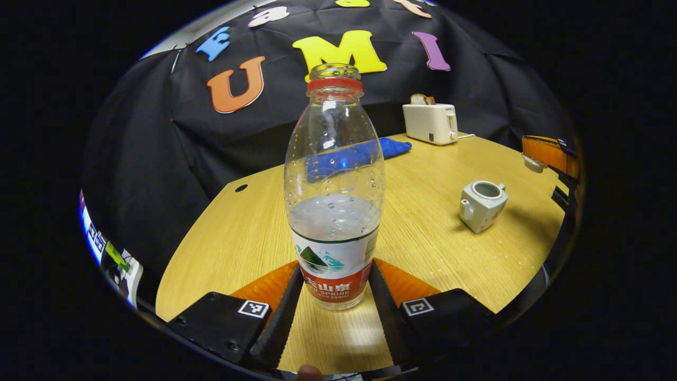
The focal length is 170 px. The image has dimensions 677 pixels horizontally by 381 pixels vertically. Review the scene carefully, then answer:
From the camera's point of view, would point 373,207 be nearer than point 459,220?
Yes

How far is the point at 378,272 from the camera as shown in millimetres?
117

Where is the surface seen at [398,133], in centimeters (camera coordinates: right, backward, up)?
(28.2, -69.1, 32.4)

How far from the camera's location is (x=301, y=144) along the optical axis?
8.5 centimetres

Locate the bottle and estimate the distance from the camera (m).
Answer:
[334,190], 0.086 m

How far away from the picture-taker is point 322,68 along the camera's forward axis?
0.240ft

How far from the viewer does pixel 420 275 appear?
0.156 meters

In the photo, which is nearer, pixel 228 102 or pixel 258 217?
pixel 258 217

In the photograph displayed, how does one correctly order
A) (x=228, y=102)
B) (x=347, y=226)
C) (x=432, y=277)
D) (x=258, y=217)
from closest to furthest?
(x=347, y=226), (x=432, y=277), (x=258, y=217), (x=228, y=102)

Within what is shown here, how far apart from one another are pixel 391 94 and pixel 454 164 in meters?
0.451

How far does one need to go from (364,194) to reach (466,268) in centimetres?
17.9

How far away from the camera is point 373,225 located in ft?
0.323

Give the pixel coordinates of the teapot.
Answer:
[483, 205]

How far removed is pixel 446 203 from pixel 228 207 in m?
0.542

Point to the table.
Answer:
(439, 248)

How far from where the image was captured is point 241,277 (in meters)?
0.200

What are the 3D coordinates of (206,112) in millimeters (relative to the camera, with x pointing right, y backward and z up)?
(-581, -492, 419)

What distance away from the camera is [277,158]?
664 millimetres

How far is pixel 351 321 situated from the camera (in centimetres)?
12.5

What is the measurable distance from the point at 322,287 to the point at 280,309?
4.4 cm
